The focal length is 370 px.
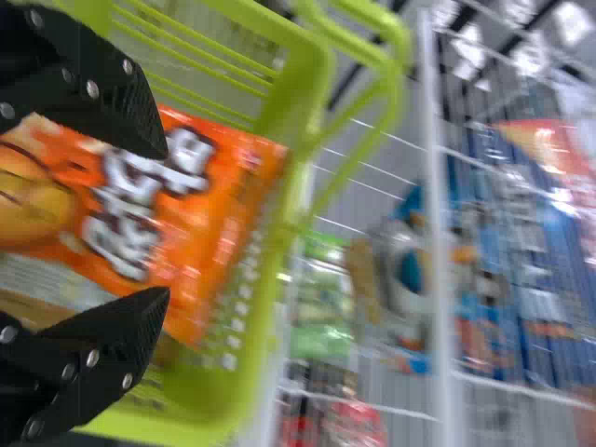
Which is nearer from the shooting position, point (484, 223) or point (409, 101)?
point (484, 223)

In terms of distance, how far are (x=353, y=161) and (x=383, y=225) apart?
8.12 inches

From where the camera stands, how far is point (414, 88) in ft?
6.506

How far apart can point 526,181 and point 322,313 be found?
456mm

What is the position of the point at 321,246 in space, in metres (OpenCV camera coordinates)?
(0.042, 0.053, 0.785)

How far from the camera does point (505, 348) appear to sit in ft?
1.088

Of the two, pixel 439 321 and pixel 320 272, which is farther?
pixel 320 272

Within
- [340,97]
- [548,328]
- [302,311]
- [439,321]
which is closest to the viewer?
[439,321]

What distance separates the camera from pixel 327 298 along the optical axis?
0.720 meters

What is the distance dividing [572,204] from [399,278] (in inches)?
7.36

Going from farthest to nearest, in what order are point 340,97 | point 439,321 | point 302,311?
point 340,97
point 302,311
point 439,321

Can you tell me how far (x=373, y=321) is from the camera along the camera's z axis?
44.4 cm

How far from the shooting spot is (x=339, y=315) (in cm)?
73.1

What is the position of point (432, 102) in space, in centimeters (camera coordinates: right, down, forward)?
(10.3, -9.4, 28.9)

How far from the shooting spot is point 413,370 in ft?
1.452

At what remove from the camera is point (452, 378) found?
0.187 m

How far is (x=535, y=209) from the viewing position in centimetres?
35.5

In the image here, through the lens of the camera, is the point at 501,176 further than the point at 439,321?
Yes

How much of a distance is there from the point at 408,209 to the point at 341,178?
0.193m

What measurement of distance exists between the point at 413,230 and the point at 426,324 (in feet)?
0.364

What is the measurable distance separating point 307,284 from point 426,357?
35.0cm

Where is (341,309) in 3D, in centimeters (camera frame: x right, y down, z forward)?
(7.8, 17.7, 73.3)

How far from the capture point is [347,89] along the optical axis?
1600mm
